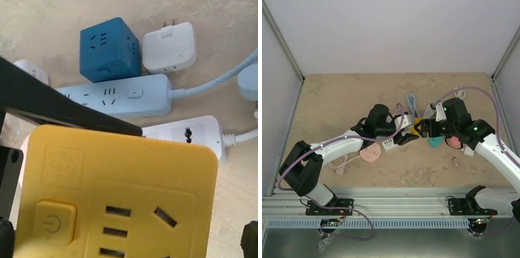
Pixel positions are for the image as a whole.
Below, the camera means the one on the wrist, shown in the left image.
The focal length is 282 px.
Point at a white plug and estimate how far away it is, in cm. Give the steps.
Position in the image: (169, 47)
Opposite edges: (142, 54), (195, 43)
Apparent span = √((195 - 142)² + (54 - 43)²) = 54 px
Physical span ≈ 6.6 cm
Distance = focal length × physical span / apparent span = 282 × 6.6 / 54 = 34.5 cm
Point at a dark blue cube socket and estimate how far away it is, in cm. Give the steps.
Position in the image: (105, 48)
Opposite edges: (79, 53), (139, 45)
Apparent span = √((139 - 79)² + (53 - 45)²) = 61 px
Physical span ≈ 7.7 cm
Distance = focal length × physical span / apparent span = 282 × 7.7 / 61 = 35.6 cm
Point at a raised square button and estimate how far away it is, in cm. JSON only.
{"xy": [56, 221], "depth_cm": 8.5}
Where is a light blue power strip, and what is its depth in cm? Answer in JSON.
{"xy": [112, 98], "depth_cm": 34.5}
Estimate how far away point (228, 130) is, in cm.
30.1
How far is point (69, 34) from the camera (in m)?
0.443
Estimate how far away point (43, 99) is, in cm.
12.2
